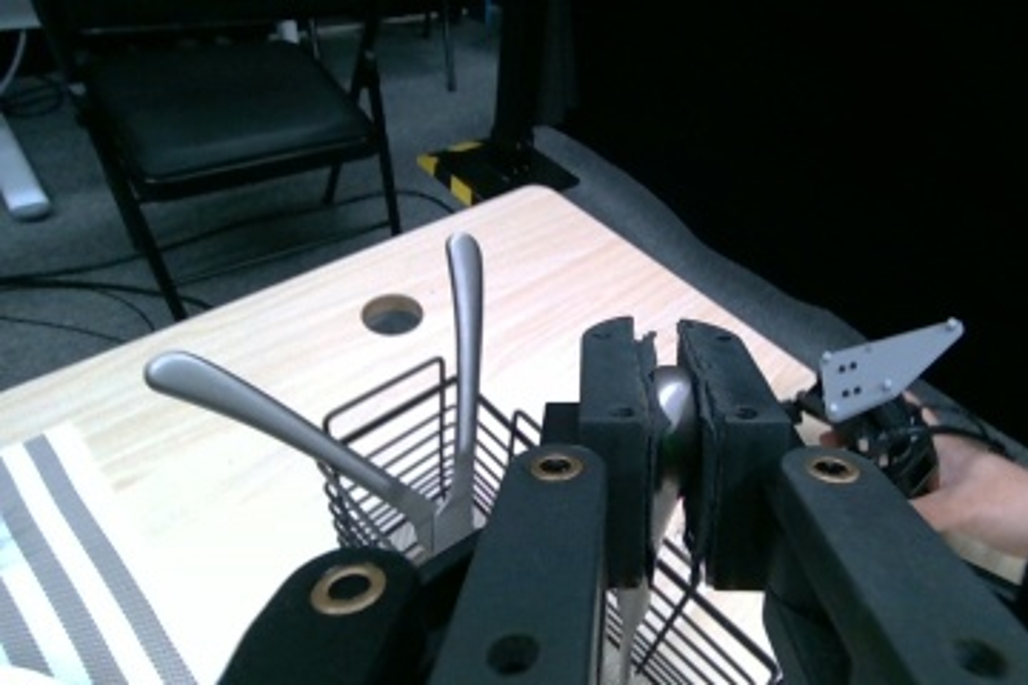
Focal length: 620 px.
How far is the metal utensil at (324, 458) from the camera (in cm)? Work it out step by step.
True span ≈ 13.4 cm
Edges: (154, 359), (433, 522)
Apparent span = √((433 - 154)² + (522 - 359)²) = 323 px
Depth = focal length · true span / apparent span = 620 · 13.4 / 323 = 25.7 cm
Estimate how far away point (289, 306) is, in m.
0.503
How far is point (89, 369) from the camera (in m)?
0.431
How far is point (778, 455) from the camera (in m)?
0.079
